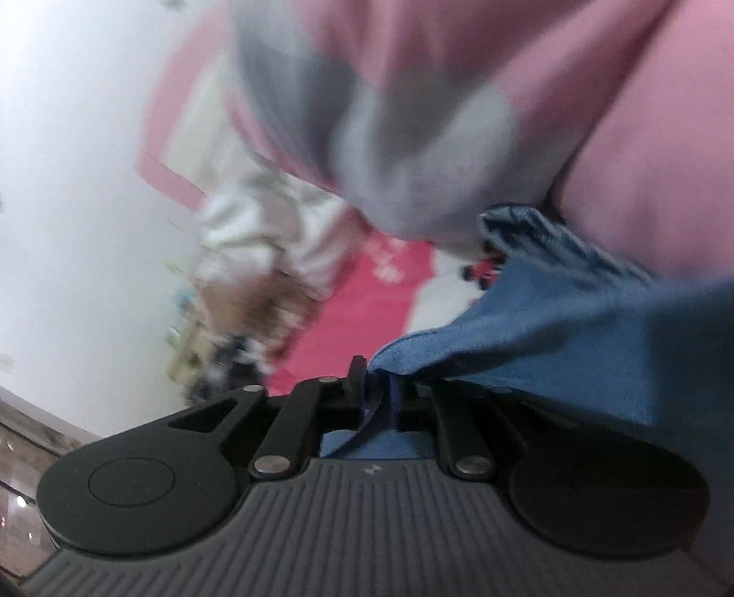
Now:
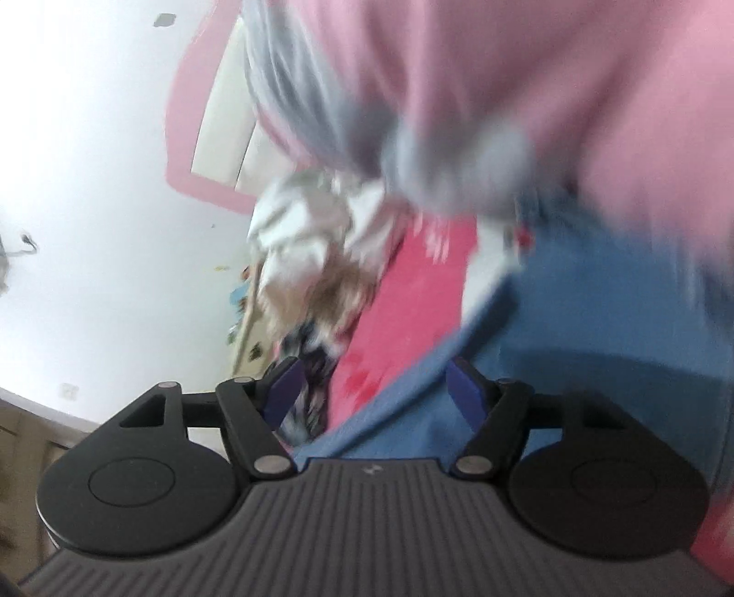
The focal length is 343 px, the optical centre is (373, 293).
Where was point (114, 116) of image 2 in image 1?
[101, 90]
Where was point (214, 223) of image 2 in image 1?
[174, 221]
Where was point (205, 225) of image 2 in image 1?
[165, 221]
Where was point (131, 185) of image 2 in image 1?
[101, 165]
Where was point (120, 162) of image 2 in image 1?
[96, 138]
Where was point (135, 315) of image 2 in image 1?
[81, 299]
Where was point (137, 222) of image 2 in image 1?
[100, 204]
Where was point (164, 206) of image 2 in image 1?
[129, 193]
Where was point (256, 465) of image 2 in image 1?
on the gripper
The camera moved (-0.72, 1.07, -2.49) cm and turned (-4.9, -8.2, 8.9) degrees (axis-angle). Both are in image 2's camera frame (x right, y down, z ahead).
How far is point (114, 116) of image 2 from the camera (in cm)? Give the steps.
Same point in image 1: (101, 90)
Lens distortion: too large to triangulate
Depth ≈ 88.3 cm
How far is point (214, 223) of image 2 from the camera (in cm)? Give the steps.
Same point in image 1: (174, 221)
Lens distortion: too large to triangulate
Depth ≈ 134.1 cm
